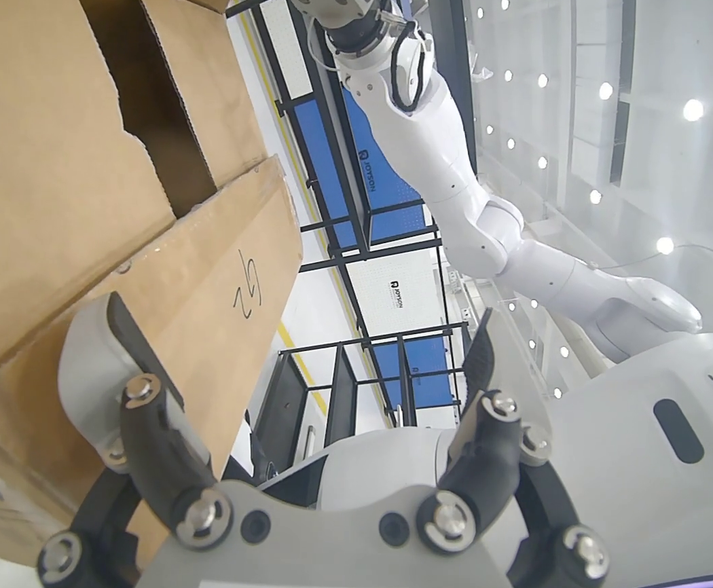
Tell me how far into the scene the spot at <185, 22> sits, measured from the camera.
20.0 centimeters
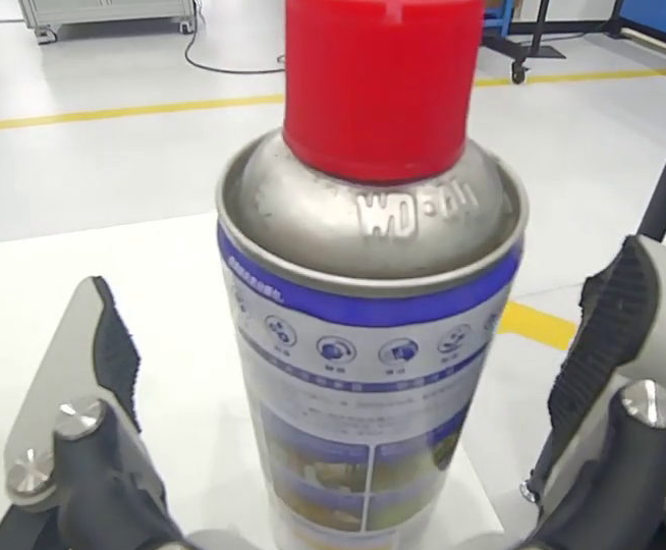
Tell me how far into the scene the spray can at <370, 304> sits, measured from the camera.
8.1 centimeters
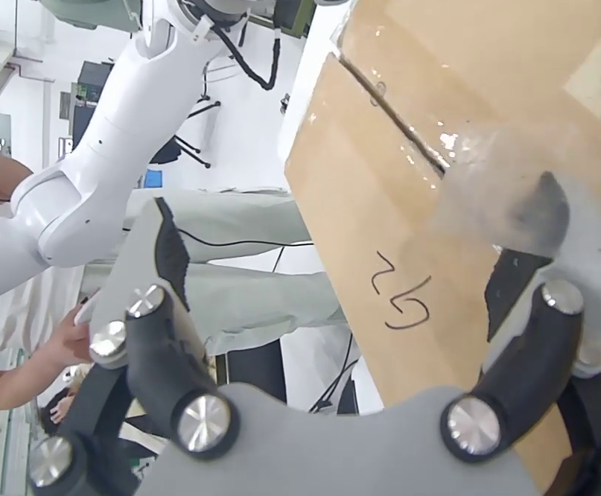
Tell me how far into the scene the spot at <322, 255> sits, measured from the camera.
25.9 centimeters
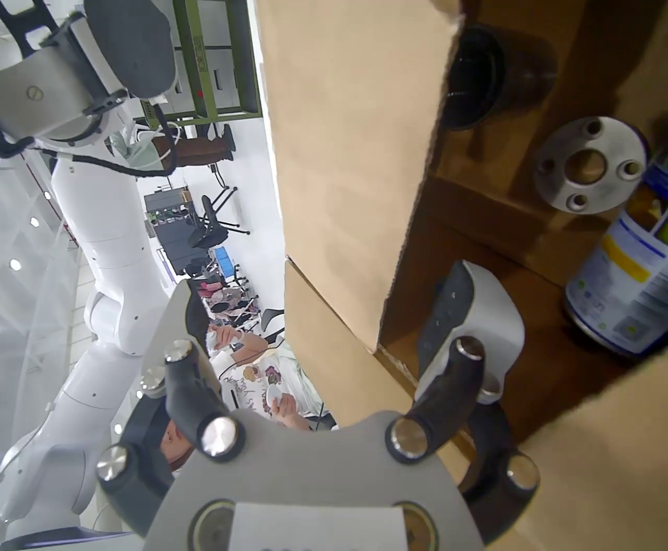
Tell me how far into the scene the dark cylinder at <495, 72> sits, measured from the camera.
11.9 centimeters
